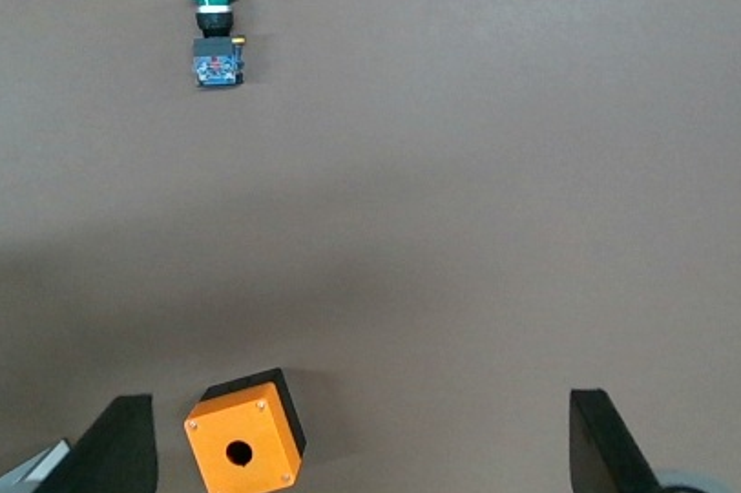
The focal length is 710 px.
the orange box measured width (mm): 87
